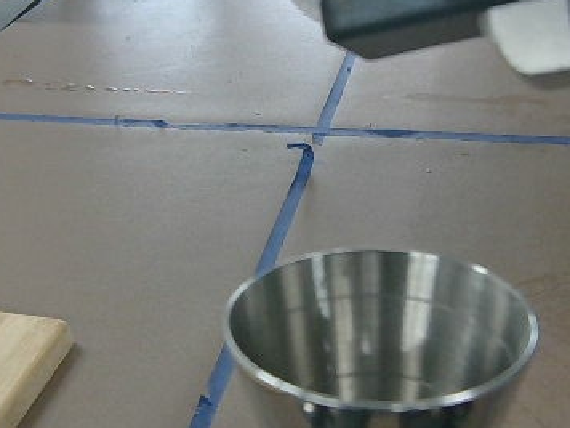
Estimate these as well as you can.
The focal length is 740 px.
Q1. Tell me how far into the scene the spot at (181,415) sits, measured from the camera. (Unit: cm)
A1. 37.0 cm

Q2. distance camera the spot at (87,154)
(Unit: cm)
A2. 58.4 cm

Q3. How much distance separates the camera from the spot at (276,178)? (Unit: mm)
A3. 530 mm

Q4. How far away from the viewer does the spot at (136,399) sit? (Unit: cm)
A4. 38.0 cm

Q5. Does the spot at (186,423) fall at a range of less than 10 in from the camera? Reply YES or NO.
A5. NO

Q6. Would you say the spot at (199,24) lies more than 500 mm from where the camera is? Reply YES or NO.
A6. YES

